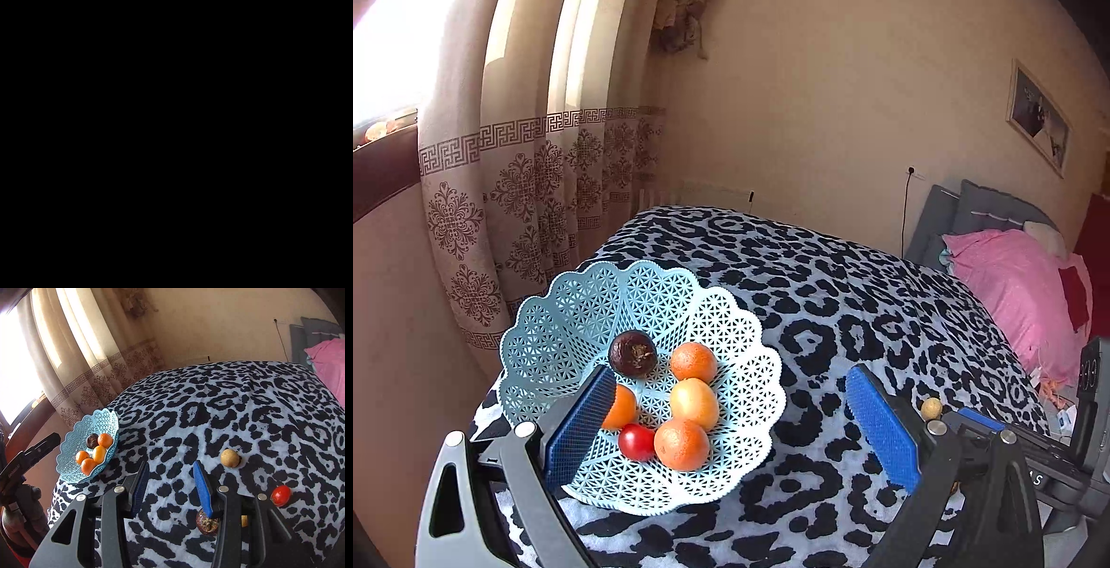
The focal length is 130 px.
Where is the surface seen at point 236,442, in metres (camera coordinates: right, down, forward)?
(0.107, 0.020, 0.199)

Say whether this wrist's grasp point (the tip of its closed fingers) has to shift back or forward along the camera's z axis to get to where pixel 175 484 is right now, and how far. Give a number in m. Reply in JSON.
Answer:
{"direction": "forward", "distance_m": 0.060}

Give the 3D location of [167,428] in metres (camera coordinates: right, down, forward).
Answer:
(-0.009, -0.004, 0.279)

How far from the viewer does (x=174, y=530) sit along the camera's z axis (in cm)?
13.9

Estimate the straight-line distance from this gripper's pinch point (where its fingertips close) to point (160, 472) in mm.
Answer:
93

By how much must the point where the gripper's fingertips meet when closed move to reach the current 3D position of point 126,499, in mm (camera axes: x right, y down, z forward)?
(-29, 6, -59)

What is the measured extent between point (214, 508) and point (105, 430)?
34.6 centimetres

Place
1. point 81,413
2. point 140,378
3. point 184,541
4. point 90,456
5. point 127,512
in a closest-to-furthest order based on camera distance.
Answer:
1. point 127,512
2. point 184,541
3. point 90,456
4. point 81,413
5. point 140,378

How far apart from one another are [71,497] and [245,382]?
507 mm

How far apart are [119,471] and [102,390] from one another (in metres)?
0.713

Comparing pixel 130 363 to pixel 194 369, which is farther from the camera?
pixel 130 363

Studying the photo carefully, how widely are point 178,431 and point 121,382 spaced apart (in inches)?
37.34

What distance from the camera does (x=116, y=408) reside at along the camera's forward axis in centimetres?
41.8

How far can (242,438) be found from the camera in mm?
200

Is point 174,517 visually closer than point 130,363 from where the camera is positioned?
Yes

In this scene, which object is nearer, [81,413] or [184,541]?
[184,541]

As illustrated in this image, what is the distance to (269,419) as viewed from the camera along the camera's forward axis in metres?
0.197

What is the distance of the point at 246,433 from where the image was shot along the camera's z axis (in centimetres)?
20.1

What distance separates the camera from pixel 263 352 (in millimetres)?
1041

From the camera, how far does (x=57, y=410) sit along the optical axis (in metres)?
0.532

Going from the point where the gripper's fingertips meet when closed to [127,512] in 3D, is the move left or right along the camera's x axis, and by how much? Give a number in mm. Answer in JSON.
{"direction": "left", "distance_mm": 26}

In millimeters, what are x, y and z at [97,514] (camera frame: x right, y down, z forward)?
(-46, 53, 61)

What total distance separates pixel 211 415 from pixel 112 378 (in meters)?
0.886

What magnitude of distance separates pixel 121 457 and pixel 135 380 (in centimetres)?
108.8

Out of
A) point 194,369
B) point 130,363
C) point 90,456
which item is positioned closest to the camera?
point 90,456

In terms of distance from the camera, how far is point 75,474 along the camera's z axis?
252mm

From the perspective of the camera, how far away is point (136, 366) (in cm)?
119.1
